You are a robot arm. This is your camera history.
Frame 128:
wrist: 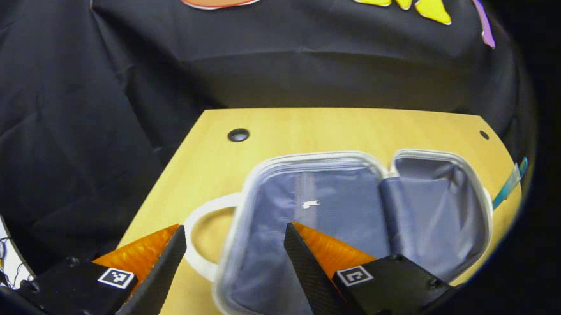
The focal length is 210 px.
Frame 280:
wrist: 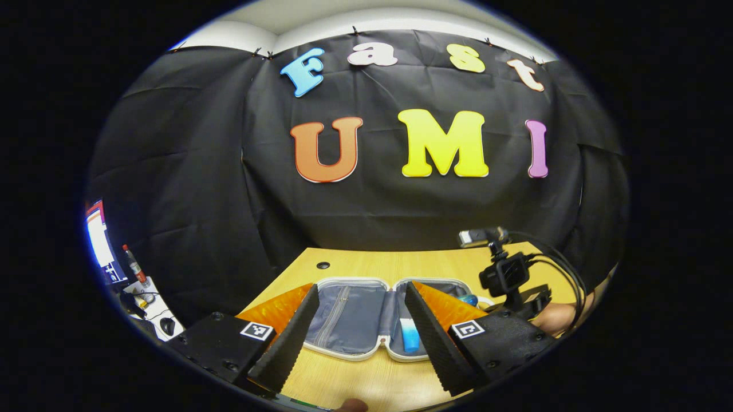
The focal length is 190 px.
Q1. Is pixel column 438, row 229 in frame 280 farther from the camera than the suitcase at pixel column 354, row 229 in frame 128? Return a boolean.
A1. True

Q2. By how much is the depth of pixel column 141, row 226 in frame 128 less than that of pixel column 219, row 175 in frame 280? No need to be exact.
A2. 328 mm

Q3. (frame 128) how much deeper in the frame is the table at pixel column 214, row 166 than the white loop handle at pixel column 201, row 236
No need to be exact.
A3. 117 mm

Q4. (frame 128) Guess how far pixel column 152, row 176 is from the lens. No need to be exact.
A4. 576 mm

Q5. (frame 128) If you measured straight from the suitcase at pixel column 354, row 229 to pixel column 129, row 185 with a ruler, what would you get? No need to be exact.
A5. 649 mm

